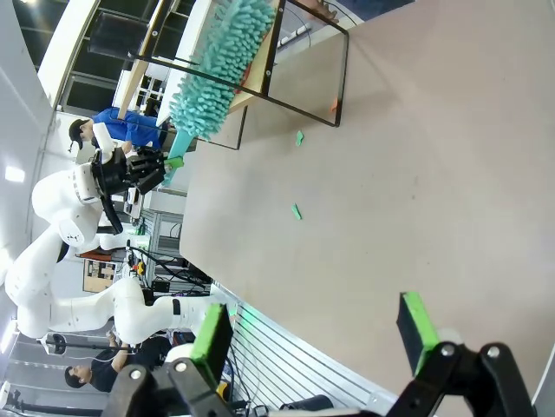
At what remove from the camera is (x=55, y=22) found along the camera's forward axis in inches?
130.77

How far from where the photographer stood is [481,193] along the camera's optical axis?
0.30 meters

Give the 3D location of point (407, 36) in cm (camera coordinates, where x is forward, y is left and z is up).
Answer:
(40.5, -20.9, 28.1)

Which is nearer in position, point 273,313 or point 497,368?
point 497,368

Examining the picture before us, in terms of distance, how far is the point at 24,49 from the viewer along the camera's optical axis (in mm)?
2175

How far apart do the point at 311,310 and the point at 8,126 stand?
12.181 feet

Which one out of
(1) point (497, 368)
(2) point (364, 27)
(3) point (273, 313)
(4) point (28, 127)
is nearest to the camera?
(1) point (497, 368)

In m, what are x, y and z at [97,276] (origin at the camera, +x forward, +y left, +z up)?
(2.871, 1.794, -0.602)

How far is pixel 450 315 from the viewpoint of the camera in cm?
31.5

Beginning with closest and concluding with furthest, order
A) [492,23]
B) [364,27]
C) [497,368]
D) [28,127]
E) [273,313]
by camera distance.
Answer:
[497,368] → [492,23] → [364,27] → [273,313] → [28,127]

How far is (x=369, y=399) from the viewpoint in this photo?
0.51m

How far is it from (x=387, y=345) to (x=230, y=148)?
68.4cm

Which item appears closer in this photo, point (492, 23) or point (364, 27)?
point (492, 23)

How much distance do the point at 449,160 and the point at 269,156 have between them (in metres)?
0.43

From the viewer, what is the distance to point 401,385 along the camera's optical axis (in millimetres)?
349

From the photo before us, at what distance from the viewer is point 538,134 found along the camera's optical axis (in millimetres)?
243

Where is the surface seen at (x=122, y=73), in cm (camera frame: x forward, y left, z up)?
(399.5, 222.0, 213.9)

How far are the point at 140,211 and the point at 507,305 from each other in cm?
207.3

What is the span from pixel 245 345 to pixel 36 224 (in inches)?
191.83

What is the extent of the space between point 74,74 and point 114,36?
15.795 ft

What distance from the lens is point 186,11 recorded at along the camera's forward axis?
3939mm

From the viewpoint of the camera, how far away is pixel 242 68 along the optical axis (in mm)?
457

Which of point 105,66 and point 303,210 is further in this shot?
point 105,66
